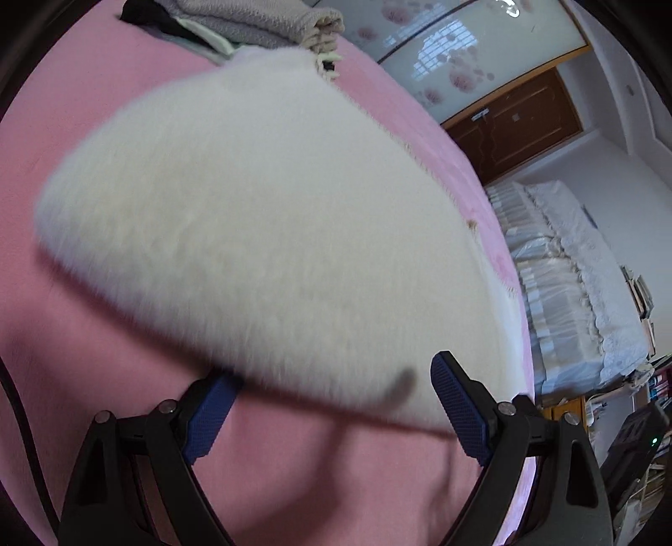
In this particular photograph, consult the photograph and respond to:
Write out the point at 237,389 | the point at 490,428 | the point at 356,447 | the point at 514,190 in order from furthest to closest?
the point at 514,190 → the point at 356,447 → the point at 237,389 → the point at 490,428

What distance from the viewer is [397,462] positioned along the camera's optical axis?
4.61 inches

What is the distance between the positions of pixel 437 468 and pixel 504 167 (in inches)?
125.43

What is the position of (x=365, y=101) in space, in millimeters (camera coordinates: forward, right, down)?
(391, 57, -342)

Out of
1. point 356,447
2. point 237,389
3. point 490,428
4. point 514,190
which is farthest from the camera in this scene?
point 514,190

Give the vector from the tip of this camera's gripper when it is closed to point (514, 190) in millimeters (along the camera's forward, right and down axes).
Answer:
(1353, 1329, -737)

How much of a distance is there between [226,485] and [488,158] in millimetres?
3162

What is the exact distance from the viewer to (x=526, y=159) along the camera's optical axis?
2.09 metres

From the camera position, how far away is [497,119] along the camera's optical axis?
1863 millimetres

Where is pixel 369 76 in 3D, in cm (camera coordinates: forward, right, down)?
(58.5, 10.6, -62.6)

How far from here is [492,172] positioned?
7.777 feet

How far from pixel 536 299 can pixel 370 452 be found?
4.368 feet

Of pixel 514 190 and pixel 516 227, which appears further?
pixel 514 190

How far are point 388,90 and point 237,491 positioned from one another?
91.8 centimetres

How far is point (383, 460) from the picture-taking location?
0.368 ft

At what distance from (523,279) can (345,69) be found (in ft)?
4.07

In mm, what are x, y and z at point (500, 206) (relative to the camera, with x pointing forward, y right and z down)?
(1507, 1178, -559)

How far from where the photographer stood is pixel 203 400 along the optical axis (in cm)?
6.8

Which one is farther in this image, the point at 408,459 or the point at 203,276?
the point at 408,459

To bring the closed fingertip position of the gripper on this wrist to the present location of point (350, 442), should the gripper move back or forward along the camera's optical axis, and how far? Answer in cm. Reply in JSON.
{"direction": "back", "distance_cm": 2.4}

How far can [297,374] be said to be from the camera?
0.316 ft

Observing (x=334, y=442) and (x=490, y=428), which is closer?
(x=490, y=428)

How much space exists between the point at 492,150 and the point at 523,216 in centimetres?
142.8

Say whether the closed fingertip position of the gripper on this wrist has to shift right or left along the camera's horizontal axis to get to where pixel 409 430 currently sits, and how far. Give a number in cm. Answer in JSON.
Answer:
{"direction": "right", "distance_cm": 4.5}

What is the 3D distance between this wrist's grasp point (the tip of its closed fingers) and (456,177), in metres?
0.72

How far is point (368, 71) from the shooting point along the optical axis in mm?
625

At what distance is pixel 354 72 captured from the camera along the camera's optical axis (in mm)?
477
